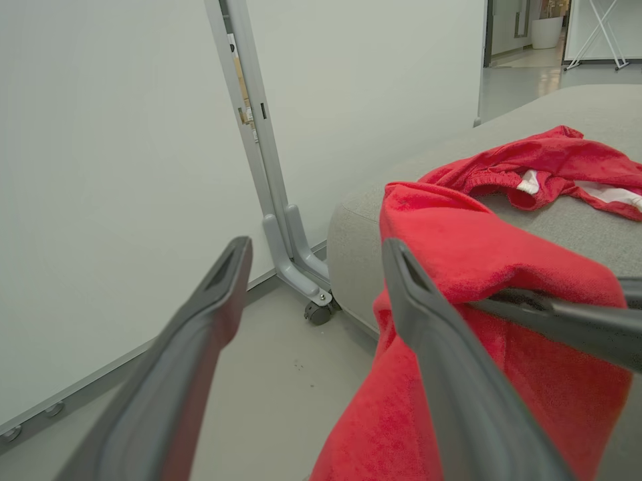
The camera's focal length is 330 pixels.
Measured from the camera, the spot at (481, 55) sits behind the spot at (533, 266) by 106.4 cm.
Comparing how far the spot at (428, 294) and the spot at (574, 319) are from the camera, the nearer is the spot at (428, 294).
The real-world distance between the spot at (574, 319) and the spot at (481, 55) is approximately 137.9 cm.
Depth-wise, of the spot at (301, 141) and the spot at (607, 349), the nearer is the spot at (607, 349).
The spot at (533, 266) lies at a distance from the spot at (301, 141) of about 75.3 cm.
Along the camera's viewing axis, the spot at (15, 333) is 55.3 cm out.
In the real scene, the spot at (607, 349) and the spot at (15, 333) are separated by 79.6 cm, point to point.
